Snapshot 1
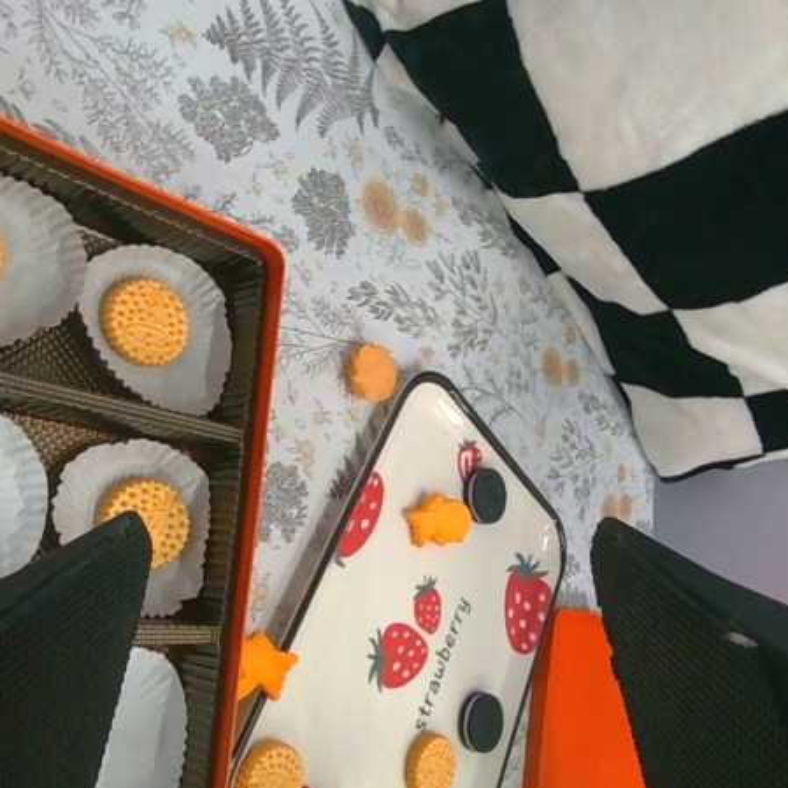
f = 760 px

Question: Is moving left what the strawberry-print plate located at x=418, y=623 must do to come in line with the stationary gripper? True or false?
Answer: true

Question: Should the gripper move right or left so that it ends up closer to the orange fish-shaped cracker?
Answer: right

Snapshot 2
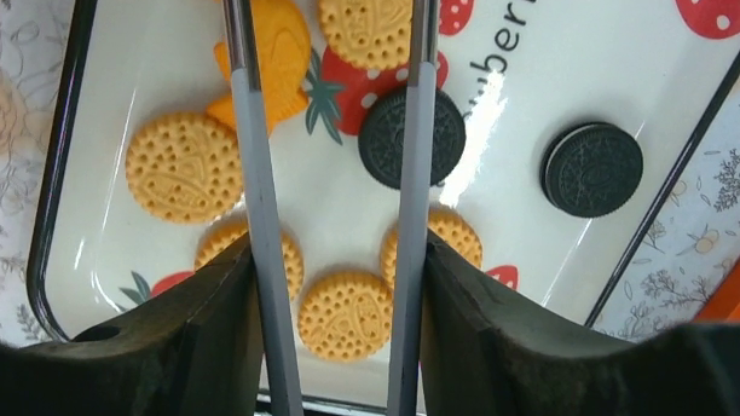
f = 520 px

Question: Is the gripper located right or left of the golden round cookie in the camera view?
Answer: right

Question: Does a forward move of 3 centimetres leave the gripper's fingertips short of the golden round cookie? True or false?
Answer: true

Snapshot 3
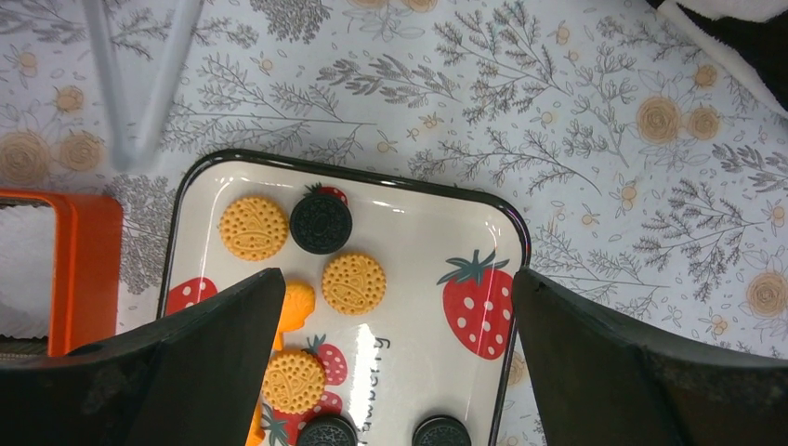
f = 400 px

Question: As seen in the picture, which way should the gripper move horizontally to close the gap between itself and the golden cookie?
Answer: left

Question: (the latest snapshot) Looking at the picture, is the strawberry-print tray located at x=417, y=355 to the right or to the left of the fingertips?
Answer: right

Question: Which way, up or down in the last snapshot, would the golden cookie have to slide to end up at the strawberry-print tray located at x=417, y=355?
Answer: down

